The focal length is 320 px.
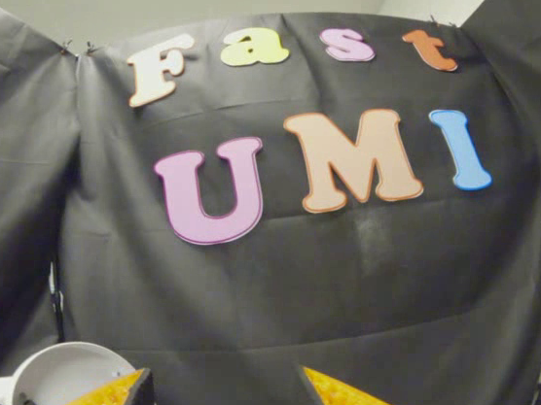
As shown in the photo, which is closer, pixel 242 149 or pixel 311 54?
pixel 242 149

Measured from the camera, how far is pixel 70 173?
83.0 cm

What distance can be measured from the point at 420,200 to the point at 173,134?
0.69 meters

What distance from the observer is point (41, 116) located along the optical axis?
0.78 m

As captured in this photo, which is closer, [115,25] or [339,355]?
[339,355]

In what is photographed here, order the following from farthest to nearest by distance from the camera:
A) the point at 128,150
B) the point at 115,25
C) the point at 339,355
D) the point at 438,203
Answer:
1. the point at 115,25
2. the point at 128,150
3. the point at 438,203
4. the point at 339,355

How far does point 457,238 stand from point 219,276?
61.4 cm

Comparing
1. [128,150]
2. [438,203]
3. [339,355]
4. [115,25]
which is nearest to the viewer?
[339,355]

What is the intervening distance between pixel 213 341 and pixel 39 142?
2.644 ft

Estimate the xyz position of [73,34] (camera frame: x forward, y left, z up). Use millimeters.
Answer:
(962, 762, 863)

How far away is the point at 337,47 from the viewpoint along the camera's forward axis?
949 mm

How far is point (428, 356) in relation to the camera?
0.62m

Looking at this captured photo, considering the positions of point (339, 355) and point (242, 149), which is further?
point (242, 149)

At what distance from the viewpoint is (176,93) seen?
35.43 inches

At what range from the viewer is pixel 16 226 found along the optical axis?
0.59 meters

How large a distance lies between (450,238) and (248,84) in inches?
28.54

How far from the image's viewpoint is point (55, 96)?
0.86 meters

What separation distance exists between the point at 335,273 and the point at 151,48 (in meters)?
1.06

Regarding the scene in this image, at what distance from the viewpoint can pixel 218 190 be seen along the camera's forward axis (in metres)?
0.79

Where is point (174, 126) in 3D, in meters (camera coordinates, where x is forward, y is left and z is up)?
(0.865, 0.265, 0.257)

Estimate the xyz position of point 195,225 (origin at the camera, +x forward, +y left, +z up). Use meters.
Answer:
(0.765, 0.184, -0.064)

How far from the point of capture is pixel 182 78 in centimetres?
91.7

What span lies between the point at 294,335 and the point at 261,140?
55.8 cm
